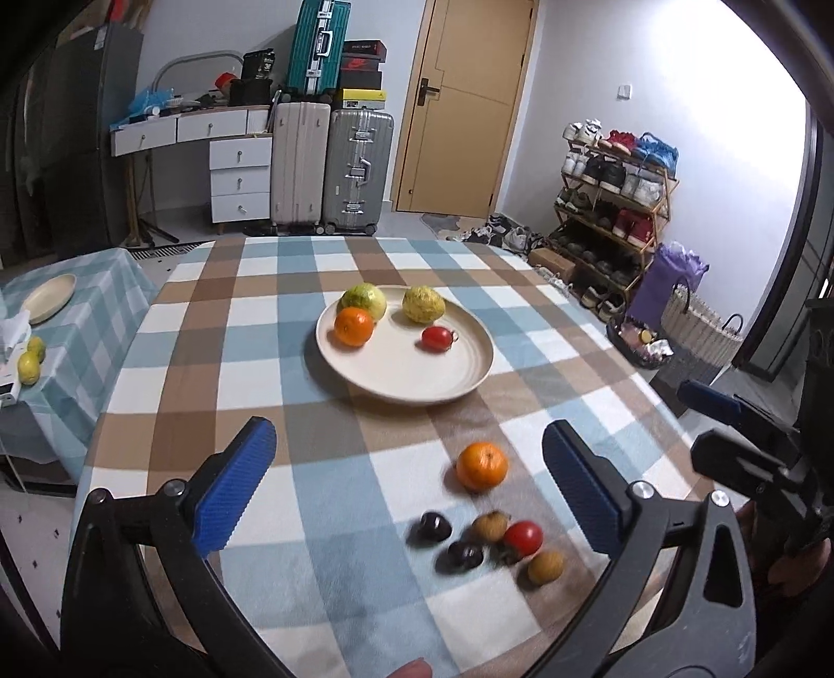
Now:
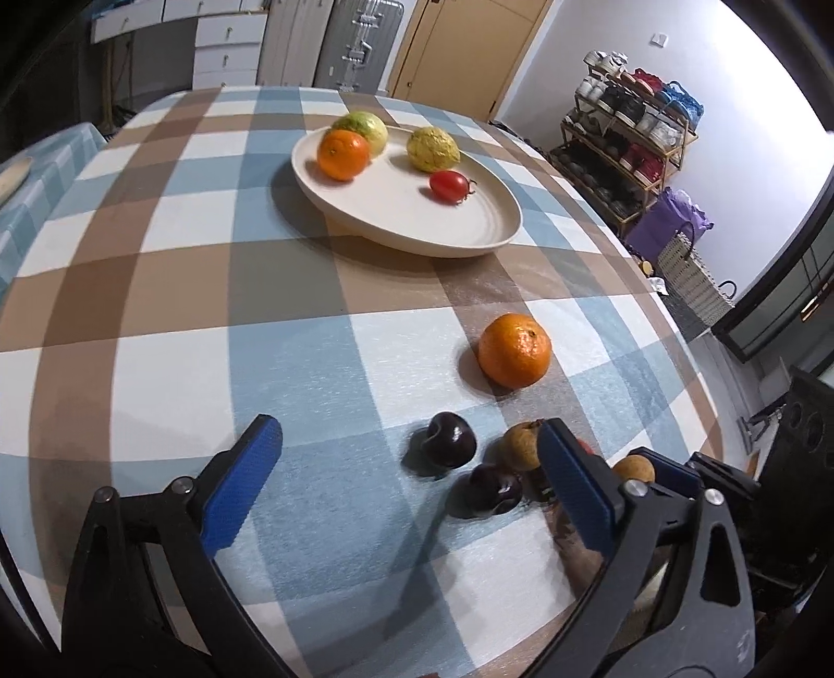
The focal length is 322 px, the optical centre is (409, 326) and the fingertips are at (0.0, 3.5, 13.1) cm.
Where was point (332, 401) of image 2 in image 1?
[361, 508]
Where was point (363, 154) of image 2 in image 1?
[367, 326]
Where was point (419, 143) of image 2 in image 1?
[411, 303]
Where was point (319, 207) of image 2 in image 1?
[341, 375]
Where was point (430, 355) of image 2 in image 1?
[424, 476]
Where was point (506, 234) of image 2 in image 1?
[482, 373]
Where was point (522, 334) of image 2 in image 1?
[482, 457]
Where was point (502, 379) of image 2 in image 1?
[473, 486]
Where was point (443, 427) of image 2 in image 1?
[427, 520]
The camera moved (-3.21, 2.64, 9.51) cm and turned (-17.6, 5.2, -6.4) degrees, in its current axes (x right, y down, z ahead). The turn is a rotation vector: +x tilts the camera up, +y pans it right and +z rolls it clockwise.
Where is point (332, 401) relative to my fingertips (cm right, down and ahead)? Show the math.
Match in image 1: (361, 508)
Lens distortion: too large to triangulate
Depth by eye ~ 14.2 cm
Right of the camera = (x - centre x) * depth / focal length = (332 - 409) * 14.2 / 322 = -3.4 cm
Down from the camera = (y - centre y) * depth / focal length = (401 - 326) * 14.2 / 322 = 3.3 cm
Offset = (right, down, depth) - fingertips = (-3.4, 3.3, 14.2) - (0.0, 3.5, 13.1) = (-3.4, -0.2, 1.1) cm
If I closed now, would that point be between the fingertips? maybe
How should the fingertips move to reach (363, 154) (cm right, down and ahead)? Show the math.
Match in image 1: (367, 326)
Lens distortion: too large to triangulate
Depth by eye ~ 22.6 cm
Right of the camera ~ -3.6 cm
Down from the camera ~ -13.6 cm
Offset = (right, down, depth) - fingertips = (-3.6, -13.6, 22.6) - (0.0, 3.5, 13.1) = (-3.6, -17.1, 9.5) cm
If I closed now, would that point be between the fingertips? no
